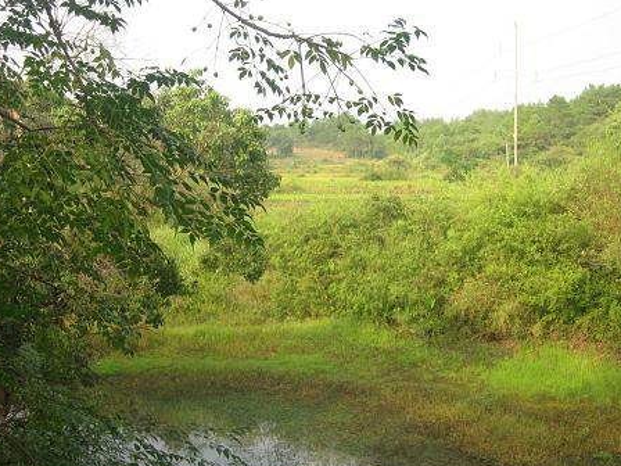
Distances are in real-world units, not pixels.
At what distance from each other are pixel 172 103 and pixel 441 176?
63.5 feet

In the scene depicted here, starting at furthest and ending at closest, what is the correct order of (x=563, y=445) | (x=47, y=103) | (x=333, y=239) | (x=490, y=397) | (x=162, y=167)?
(x=333, y=239), (x=490, y=397), (x=563, y=445), (x=47, y=103), (x=162, y=167)

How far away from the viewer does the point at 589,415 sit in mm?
9016

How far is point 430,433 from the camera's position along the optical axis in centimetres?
879

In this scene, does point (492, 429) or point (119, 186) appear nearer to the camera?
point (119, 186)

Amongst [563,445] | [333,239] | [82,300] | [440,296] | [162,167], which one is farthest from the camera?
[333,239]

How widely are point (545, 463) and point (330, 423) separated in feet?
9.21

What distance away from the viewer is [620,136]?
1211 cm

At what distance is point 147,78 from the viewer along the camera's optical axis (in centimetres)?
293

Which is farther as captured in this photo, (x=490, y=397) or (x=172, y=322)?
(x=172, y=322)

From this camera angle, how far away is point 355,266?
50.6ft

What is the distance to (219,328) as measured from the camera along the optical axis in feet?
48.1

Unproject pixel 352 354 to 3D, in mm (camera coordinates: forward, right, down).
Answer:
(12830, 731, 2087)

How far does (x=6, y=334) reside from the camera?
12.1 feet

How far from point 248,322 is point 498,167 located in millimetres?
5990

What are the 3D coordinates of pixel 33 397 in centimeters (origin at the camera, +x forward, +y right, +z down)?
(291, -106, 63)

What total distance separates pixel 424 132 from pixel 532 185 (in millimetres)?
46984

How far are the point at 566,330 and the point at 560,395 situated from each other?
8.54 ft

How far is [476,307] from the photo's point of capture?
12.9 meters

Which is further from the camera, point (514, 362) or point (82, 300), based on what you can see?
point (514, 362)

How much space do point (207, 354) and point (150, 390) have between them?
228 cm

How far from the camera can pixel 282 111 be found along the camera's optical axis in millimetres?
3172

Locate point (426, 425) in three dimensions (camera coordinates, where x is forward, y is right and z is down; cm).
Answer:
(907, 141, 234)
